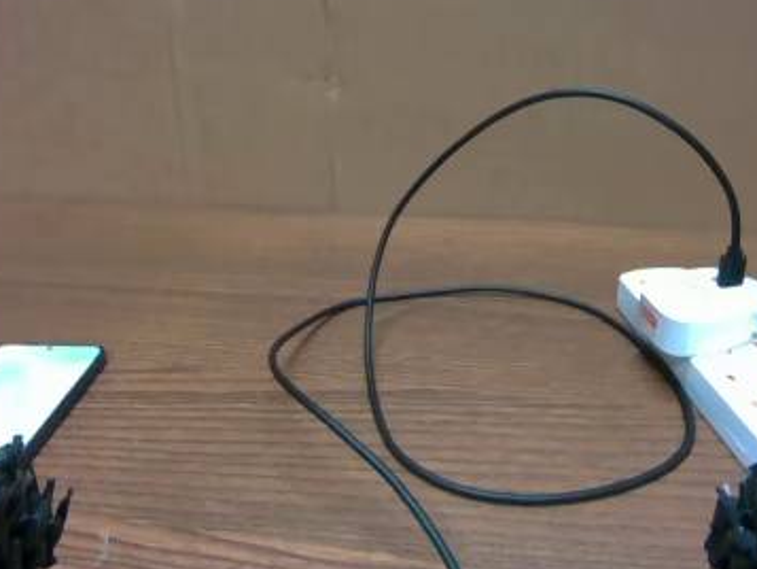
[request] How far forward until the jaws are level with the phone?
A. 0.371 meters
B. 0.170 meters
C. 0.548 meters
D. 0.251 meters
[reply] D
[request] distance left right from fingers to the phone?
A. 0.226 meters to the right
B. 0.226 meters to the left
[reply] B
